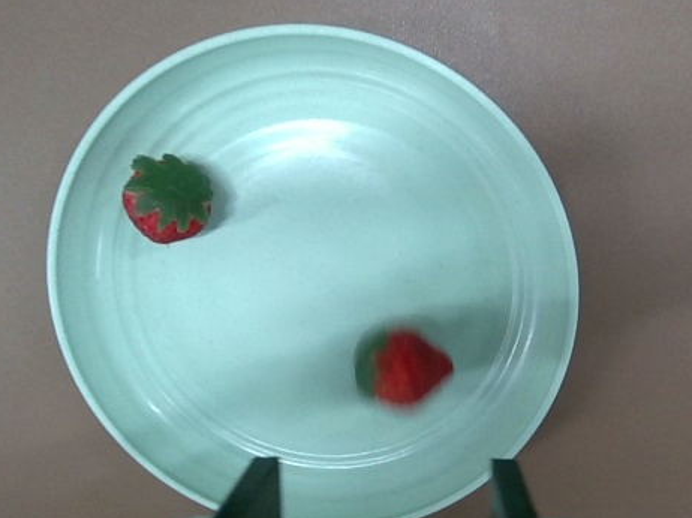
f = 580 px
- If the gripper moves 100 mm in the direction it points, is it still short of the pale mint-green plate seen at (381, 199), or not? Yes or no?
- No.
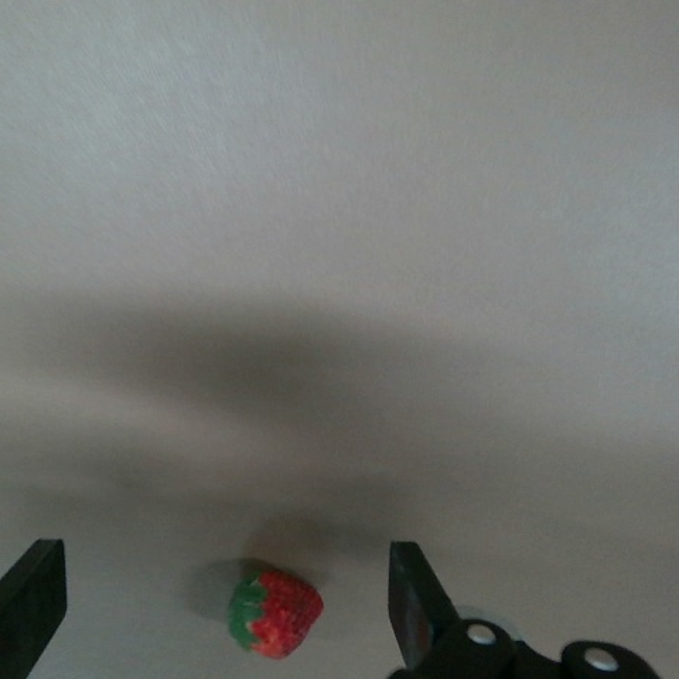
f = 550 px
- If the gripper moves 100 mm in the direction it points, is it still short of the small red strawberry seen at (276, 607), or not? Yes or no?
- No.
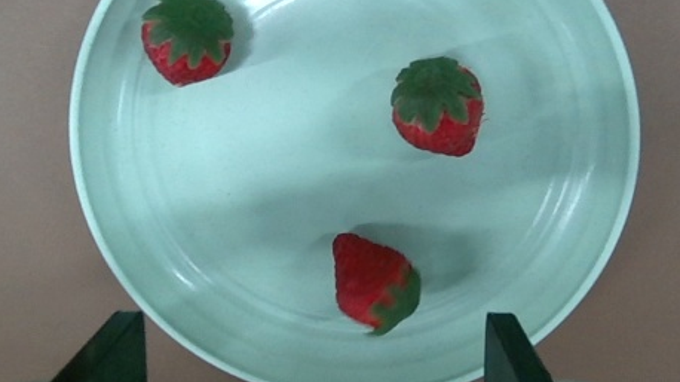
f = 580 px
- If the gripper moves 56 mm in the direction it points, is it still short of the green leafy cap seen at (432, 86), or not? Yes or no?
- No.
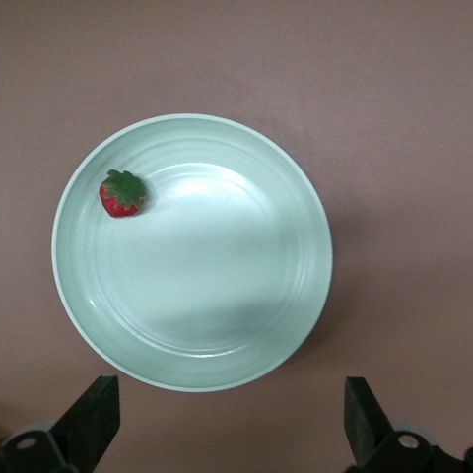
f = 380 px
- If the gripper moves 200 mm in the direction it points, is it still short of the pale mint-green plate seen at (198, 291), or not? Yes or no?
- No.
